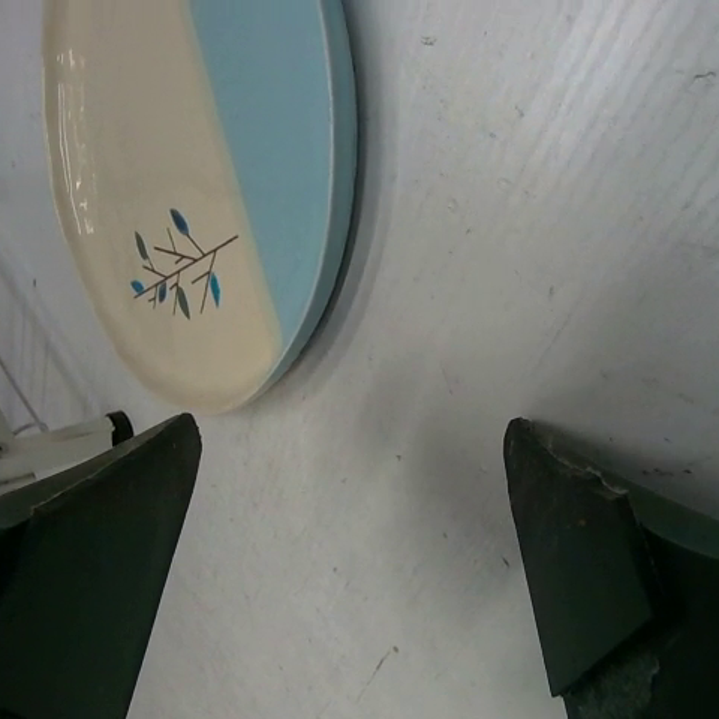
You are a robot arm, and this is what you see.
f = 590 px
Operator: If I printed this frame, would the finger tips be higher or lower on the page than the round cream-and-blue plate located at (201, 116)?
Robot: Lower.
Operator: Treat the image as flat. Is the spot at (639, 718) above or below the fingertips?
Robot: Below.
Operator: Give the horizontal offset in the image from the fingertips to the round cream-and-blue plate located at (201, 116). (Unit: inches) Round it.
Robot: Left: 2in.
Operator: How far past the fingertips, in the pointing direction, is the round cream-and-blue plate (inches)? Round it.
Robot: 5in.
